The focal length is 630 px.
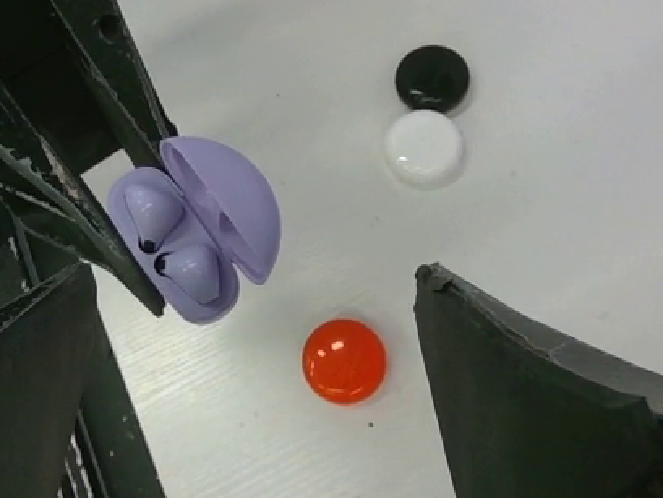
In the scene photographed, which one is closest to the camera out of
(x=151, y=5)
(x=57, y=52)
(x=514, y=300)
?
(x=57, y=52)

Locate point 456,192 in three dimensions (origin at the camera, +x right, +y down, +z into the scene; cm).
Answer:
(7.8, -3.7, 41.2)

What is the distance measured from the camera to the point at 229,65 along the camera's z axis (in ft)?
1.489

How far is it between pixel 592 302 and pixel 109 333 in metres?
0.297

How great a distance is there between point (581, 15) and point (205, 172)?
0.374 meters

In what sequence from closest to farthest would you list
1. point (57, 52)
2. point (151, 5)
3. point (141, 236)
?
point (141, 236) → point (57, 52) → point (151, 5)

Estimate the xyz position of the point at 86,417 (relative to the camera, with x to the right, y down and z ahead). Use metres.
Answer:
(-0.156, 0.107, 0.394)

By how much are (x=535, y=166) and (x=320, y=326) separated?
0.561 feet

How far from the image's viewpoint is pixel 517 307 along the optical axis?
38.9cm

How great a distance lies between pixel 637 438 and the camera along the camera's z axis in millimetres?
68

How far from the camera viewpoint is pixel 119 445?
38.8 cm

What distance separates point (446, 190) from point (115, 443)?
0.262 m

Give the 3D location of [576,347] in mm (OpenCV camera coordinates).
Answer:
(36, 15, 99)

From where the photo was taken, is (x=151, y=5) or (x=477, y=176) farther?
(x=151, y=5)

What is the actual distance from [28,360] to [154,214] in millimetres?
71

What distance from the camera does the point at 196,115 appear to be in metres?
0.444

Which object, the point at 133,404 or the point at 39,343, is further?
the point at 133,404

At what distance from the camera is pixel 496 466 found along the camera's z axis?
0.343ft

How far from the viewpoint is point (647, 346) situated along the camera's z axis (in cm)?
37.8

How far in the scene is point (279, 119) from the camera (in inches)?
17.23

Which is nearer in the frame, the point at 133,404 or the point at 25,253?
the point at 133,404

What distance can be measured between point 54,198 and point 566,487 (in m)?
0.152

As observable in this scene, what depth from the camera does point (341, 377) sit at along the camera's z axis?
0.368 meters
